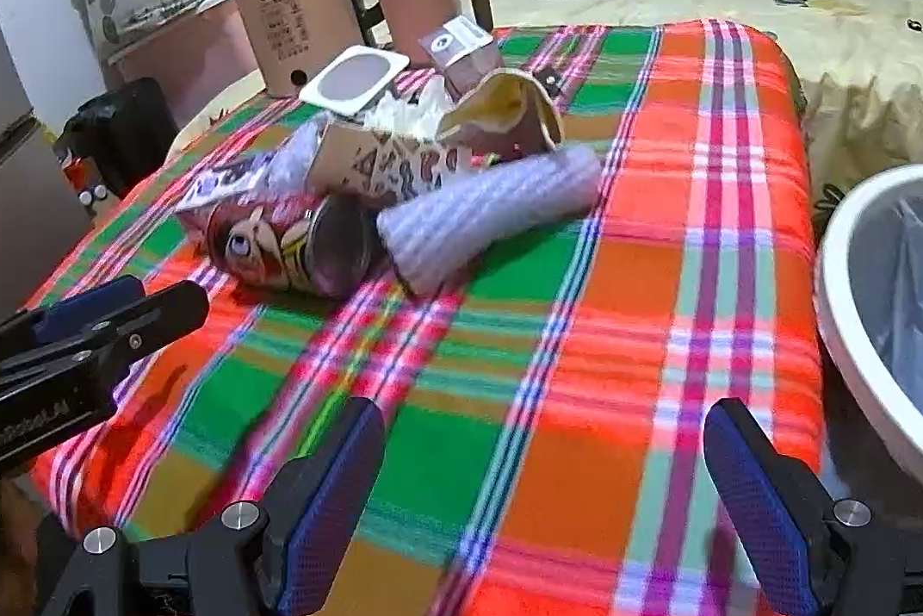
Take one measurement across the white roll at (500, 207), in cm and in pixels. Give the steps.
True size ≈ 11.1 cm
Opposite edges: (393, 258), (598, 161)
Size in the image = √((598 - 393)² + (258 - 161)²) = 227 px
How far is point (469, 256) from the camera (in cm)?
24.6
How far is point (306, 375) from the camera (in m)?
0.219
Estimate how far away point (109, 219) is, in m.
0.392
